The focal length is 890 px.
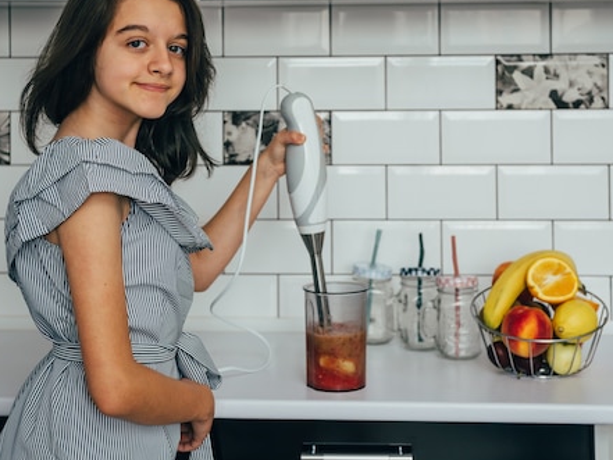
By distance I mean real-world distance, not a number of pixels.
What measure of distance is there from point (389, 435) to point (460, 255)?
0.61 m

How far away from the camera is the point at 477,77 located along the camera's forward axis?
6.01 ft

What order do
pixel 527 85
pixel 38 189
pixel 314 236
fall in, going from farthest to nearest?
pixel 527 85, pixel 314 236, pixel 38 189

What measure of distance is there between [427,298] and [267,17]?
26.4 inches

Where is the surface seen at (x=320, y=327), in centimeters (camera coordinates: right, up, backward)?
(2, -15, -138)

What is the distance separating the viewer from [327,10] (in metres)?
1.84

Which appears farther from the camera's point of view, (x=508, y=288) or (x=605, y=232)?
(x=605, y=232)

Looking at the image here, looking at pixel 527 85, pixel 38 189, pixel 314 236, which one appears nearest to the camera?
pixel 38 189

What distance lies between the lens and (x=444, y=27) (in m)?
1.83

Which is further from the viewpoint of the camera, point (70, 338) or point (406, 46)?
point (406, 46)

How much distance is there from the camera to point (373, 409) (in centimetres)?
130

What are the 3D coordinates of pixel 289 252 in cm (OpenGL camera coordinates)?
(-4, -5, -188)

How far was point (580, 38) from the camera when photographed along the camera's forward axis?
1.81m

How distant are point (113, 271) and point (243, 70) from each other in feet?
2.92

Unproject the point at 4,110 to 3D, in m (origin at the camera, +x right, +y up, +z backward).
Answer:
(-0.64, 0.25, -1.89)

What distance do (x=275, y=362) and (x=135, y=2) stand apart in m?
0.68

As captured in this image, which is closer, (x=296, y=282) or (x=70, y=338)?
(x=70, y=338)

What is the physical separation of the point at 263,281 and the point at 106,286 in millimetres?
838

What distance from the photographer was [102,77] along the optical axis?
1205 mm

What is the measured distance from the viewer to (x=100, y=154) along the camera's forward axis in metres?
1.10

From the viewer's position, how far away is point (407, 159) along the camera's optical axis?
185 cm

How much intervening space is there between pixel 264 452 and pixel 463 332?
0.45m

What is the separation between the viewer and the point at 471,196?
1.84 m
